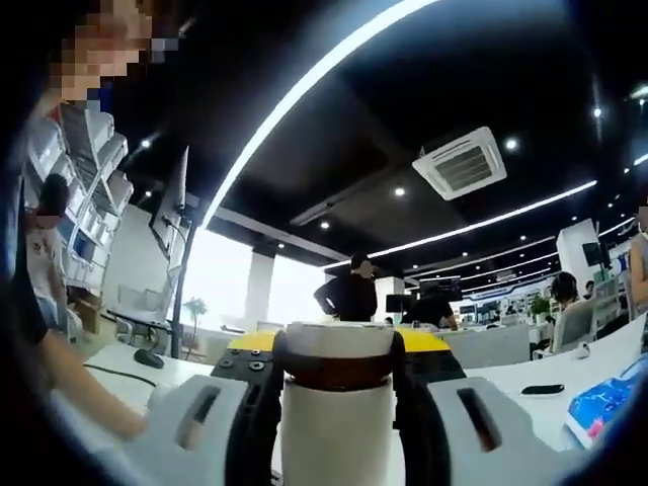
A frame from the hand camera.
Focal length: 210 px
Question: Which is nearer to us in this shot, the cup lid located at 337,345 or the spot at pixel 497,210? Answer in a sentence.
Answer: Between the cup lid located at 337,345 and the spot at pixel 497,210, the one closer to the camera is the cup lid located at 337,345.

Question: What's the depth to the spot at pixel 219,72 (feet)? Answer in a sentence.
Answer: From the lens, the spot at pixel 219,72 is about 4.8 ft away.

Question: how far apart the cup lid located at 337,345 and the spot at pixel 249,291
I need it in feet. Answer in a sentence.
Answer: distance from the cup lid located at 337,345 to the spot at pixel 249,291 is roughly 16.4 ft

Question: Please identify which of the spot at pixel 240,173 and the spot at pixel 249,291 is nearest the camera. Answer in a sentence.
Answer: In the depth comparison of the spot at pixel 240,173 and the spot at pixel 249,291, the closer one is the spot at pixel 240,173.

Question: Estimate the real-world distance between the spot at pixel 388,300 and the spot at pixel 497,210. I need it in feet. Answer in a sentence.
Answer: From the spot at pixel 388,300 to the spot at pixel 497,210 it is 9.0 ft.

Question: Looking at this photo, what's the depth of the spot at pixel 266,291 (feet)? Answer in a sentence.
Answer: In camera coordinates, the spot at pixel 266,291 has a depth of 15.8 ft.

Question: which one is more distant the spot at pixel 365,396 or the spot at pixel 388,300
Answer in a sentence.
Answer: Ranking the spot at pixel 365,396 and the spot at pixel 388,300 by depth, the farther comes out as the spot at pixel 388,300.

